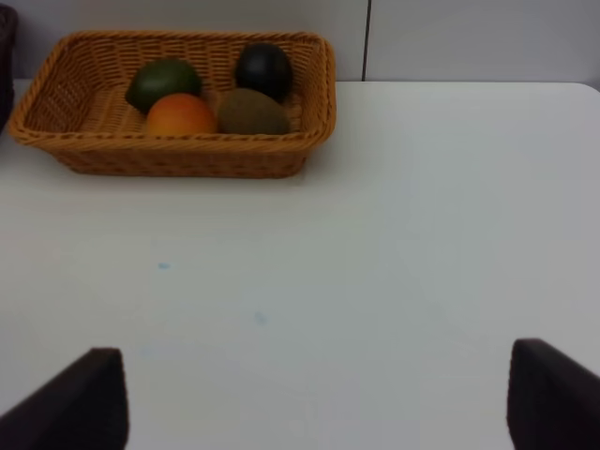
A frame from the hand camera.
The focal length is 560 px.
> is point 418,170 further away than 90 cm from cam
no
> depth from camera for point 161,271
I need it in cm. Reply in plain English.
Looking through the camera, point 161,271 is about 43 cm away.
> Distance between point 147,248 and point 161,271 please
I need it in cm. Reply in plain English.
Point 147,248 and point 161,271 sit about 3 cm from each other.
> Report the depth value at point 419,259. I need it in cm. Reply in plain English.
Point 419,259 has a depth from the camera of 44 cm.
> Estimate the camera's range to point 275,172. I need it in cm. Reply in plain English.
Point 275,172 sits 49 cm from the camera.
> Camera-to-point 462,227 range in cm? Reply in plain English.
The camera is separated from point 462,227 by 46 cm.
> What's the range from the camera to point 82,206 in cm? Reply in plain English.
The camera is separated from point 82,206 by 48 cm.
